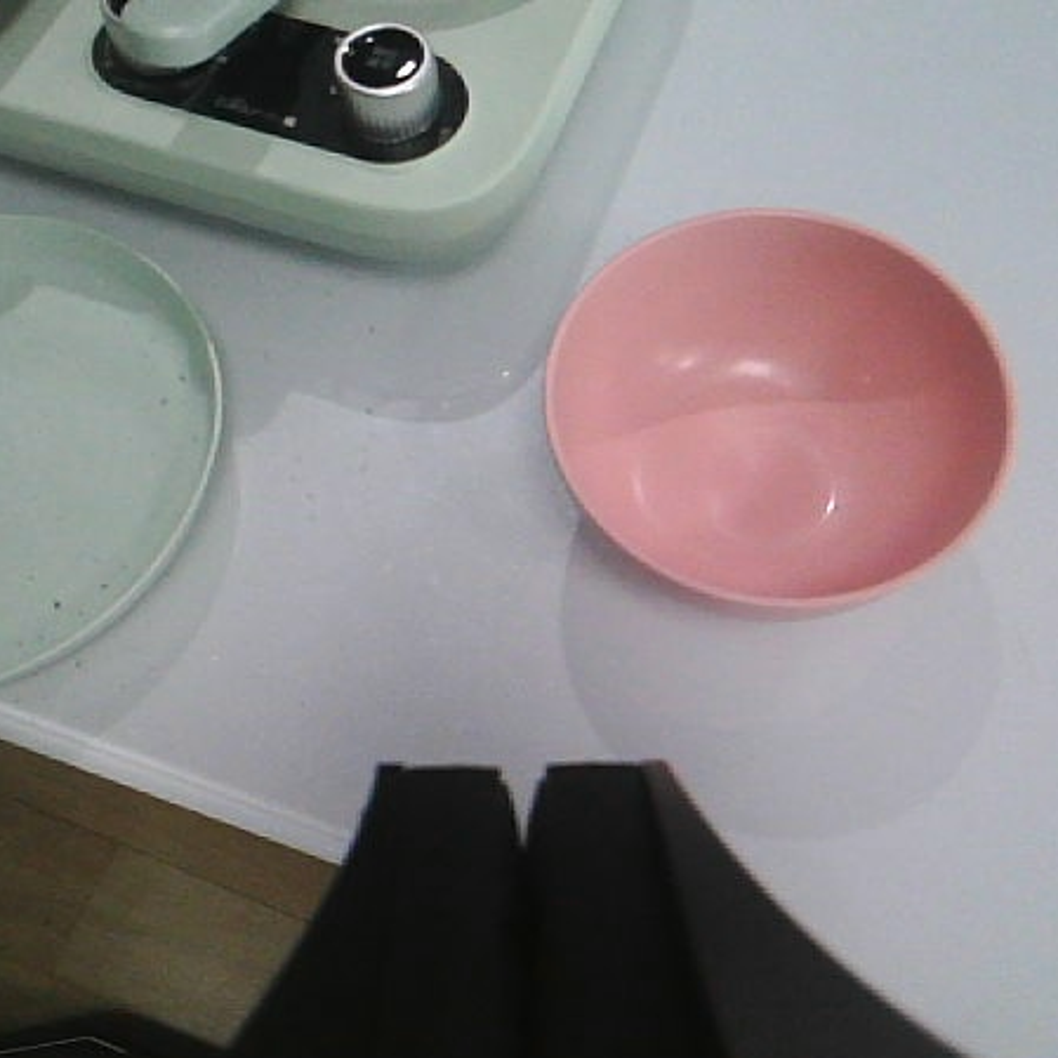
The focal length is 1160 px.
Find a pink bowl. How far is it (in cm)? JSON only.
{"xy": [781, 401], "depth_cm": 39.0}
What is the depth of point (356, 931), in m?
0.09
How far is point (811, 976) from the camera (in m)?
0.08
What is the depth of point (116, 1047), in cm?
103.6
